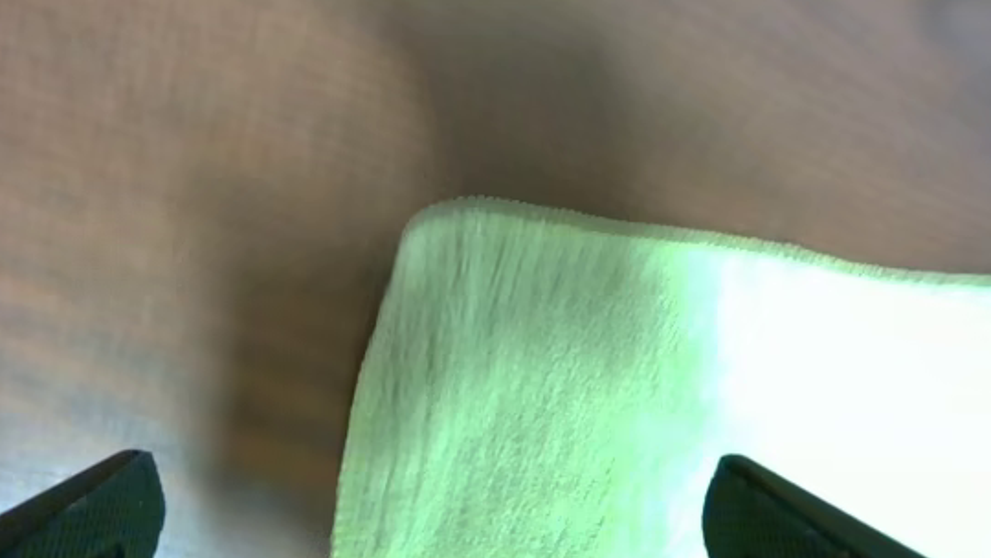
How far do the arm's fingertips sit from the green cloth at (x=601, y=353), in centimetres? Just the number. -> 10.9
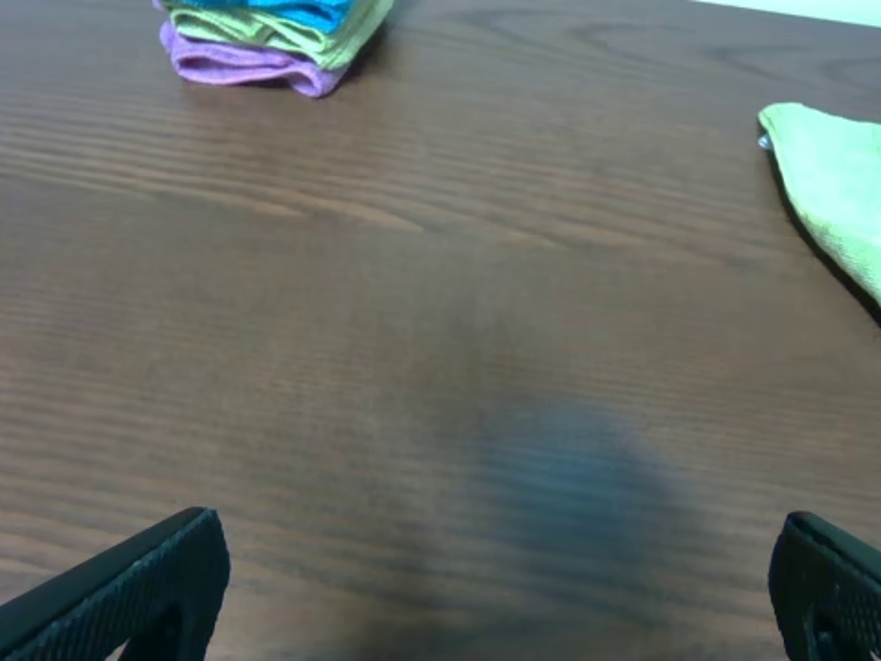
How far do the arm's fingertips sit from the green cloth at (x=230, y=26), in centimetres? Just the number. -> 35.7
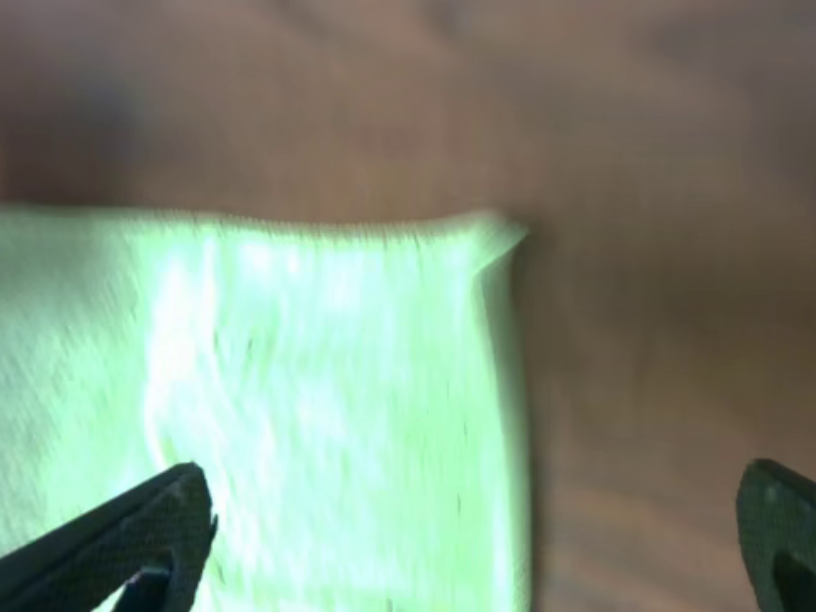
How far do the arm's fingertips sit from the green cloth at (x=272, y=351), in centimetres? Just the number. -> 15.8
